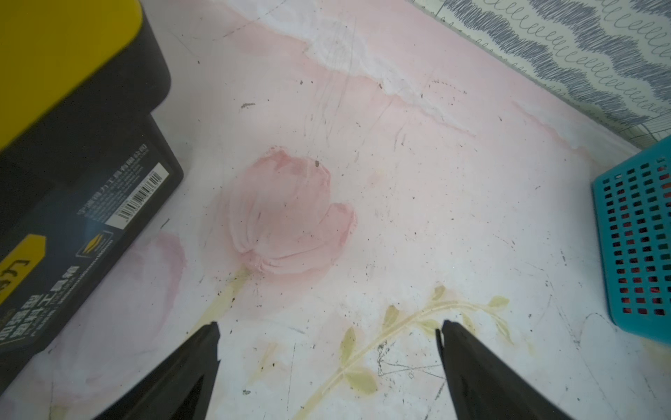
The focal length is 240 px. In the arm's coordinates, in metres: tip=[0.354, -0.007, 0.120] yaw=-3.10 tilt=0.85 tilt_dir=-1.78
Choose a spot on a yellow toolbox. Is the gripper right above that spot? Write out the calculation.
Yellow toolbox: pixel (55, 72)
Spot straight below the gripper: (295, 316)
Offset right in the picture: about -0.090 m
Offset up in the picture: about 0.069 m
Picture right, in the arm's axes = (cos(yaw), sin(yaw)) = (cos(-3.10), sin(-3.10)) = (-0.999, -0.042)
Picture up, in the arm's axes = (-sin(yaw), cos(yaw)) = (0.042, -0.999)
Move = offset right * picture right + offset up * picture up = -0.090 * (-0.999, -0.042) + 0.069 * (0.042, -0.999) = (0.093, -0.065) m
New position = tip + move = (0.354, -0.007) + (0.093, -0.065) = (0.447, -0.072) m
Length of the move = sqrt(0.093^2 + (-0.065)^2) = 0.113 m
Lined up (within 0.02 m)? 0.113 >= 0.02, so no
